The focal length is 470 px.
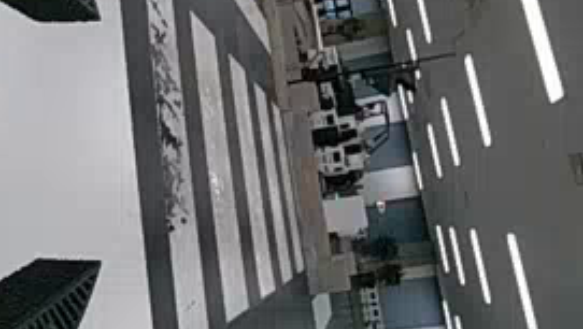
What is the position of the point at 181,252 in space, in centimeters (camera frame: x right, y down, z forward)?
(-60.7, 48.4, 257.3)

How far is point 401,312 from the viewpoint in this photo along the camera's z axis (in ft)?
47.296

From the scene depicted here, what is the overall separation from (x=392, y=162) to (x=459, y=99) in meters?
7.828

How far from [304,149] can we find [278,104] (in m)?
1.293

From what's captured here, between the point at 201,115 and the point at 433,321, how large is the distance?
12.867 meters

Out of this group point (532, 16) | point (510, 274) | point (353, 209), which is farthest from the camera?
point (353, 209)

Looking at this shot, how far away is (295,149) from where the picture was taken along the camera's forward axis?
719.0 cm

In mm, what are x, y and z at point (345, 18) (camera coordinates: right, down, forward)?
(1679, -4631, 14618)

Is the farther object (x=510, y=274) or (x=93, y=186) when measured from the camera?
(x=510, y=274)

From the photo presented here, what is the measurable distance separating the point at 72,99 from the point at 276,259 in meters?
4.408

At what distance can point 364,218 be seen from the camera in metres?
9.041

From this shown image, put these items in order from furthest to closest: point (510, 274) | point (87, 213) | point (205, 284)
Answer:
point (510, 274) > point (205, 284) > point (87, 213)

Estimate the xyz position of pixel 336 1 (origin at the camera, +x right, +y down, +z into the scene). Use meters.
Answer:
(1.413, -5.186, 14.605)

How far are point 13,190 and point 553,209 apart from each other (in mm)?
4957

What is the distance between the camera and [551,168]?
14.387ft

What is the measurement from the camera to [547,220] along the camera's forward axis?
4.778m

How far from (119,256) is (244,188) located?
138.17 inches

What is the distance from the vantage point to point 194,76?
3263 mm

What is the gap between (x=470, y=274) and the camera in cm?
949.4

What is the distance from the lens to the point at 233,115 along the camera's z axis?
161.60 inches

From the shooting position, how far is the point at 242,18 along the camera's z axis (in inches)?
203.05

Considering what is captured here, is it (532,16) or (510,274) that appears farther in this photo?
(510,274)

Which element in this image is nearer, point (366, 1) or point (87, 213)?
point (87, 213)
